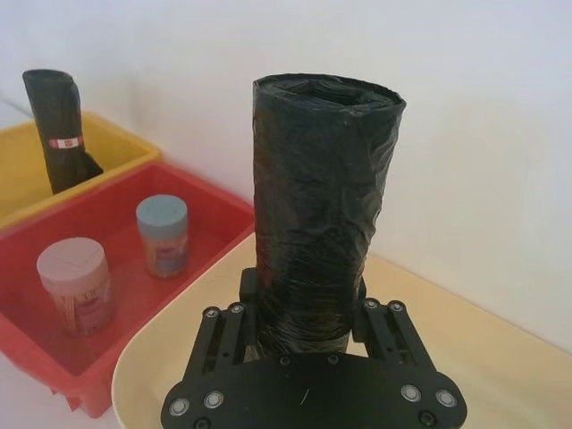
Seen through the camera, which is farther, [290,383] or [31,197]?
[31,197]

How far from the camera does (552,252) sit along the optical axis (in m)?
0.26

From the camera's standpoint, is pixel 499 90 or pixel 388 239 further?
pixel 388 239

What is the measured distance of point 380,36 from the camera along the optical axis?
263 millimetres

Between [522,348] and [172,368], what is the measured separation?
307 millimetres

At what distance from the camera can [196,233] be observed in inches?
17.07

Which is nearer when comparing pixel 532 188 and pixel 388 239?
pixel 532 188

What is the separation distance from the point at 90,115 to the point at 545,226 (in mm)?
556

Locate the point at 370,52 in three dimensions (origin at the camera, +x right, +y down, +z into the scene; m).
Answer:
(0.064, -0.126, 0.272)

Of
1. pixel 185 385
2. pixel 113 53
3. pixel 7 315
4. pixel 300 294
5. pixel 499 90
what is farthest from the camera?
pixel 113 53

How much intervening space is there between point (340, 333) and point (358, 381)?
0.04 m

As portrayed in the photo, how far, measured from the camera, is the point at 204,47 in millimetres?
359

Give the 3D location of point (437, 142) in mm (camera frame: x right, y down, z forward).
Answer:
(118, -57, 276)

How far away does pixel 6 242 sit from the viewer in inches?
12.24

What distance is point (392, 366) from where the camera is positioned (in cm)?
11.2

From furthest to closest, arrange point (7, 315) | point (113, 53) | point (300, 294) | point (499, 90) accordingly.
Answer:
point (113, 53) → point (7, 315) → point (499, 90) → point (300, 294)

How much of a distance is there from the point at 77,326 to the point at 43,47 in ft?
1.42

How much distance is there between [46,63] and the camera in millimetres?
524

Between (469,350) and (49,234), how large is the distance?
0.43 m

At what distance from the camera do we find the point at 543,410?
30.4 cm

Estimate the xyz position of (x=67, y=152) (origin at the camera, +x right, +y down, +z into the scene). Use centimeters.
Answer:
(-25.6, -7.2, 40.4)

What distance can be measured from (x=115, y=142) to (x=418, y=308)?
1.433 ft

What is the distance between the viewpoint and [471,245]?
0.30 meters
